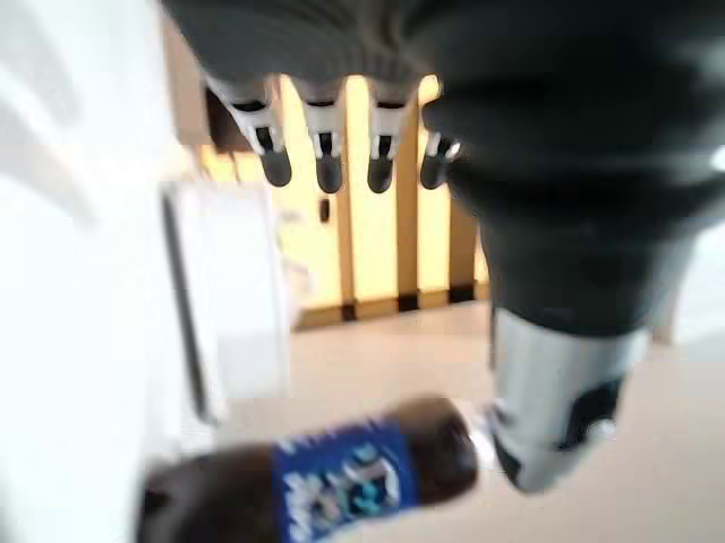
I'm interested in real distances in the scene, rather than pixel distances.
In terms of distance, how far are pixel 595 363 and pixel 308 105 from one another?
0.125 meters

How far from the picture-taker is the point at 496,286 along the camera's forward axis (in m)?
0.080

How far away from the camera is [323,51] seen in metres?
0.069

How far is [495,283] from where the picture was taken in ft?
0.263

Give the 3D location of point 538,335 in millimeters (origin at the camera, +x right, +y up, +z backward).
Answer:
(38, -9, -79)

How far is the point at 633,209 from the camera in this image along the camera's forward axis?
54mm

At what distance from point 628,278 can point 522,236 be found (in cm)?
1.9

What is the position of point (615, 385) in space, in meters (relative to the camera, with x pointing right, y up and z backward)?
(0.055, -0.021, -0.080)

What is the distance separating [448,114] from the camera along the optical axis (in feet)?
0.199

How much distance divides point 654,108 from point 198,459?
243mm

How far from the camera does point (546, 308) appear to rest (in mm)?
73

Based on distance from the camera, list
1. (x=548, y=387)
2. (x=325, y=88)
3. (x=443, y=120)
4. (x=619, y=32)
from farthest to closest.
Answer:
1. (x=325, y=88)
2. (x=548, y=387)
3. (x=443, y=120)
4. (x=619, y=32)

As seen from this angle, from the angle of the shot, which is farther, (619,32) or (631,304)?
(631,304)

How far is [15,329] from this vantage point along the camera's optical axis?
103mm

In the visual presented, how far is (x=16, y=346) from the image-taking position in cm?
10.2

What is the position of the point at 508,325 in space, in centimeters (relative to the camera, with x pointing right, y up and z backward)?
(3.3, -0.7, -8.4)

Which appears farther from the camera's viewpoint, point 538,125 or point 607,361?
point 607,361

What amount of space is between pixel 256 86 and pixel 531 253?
0.278 ft

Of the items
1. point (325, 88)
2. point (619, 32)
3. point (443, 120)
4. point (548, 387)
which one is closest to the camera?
point (619, 32)

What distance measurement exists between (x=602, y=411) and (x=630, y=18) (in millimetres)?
77

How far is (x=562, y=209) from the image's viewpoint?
0.058 meters

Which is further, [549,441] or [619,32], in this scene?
[549,441]
